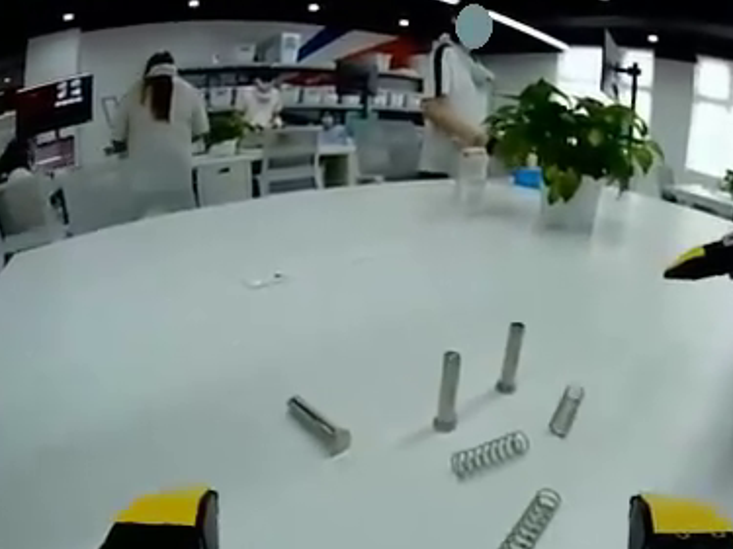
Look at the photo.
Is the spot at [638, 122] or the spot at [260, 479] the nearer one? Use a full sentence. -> Between the spot at [638, 122] and the spot at [260, 479], the one that comes first in depth is the spot at [260, 479].
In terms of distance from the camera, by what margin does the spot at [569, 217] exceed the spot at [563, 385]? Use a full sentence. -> Compared with the spot at [563, 385], the spot at [569, 217] is farther from the lens by 50.4 cm.
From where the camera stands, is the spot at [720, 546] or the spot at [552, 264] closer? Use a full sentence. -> In this photo, of the spot at [720, 546] and the spot at [552, 264], the one closer to the camera is the spot at [720, 546].
